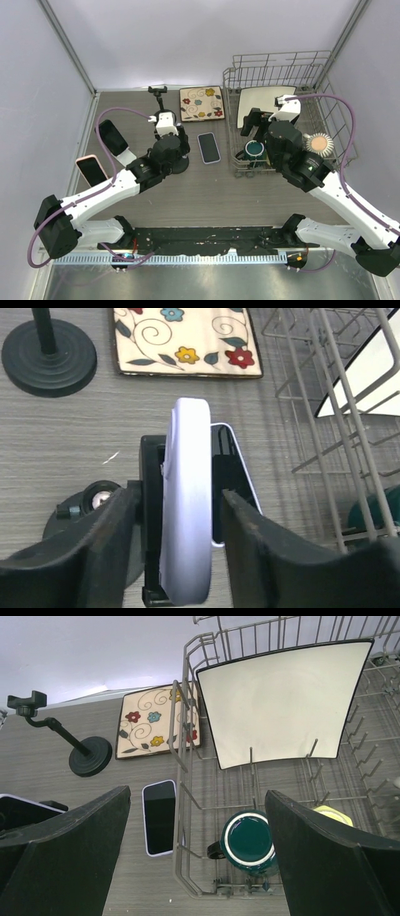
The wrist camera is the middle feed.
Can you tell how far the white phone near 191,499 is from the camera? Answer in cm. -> It's roughly 9.9cm from the lens.
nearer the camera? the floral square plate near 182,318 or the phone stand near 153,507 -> The phone stand.
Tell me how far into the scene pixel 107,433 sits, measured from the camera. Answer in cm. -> Close to 37.1cm.
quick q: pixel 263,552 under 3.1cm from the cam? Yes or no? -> no
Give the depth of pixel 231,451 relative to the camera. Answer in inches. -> Approximately 15.8in.
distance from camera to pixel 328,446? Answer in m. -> Estimated at 0.461m.
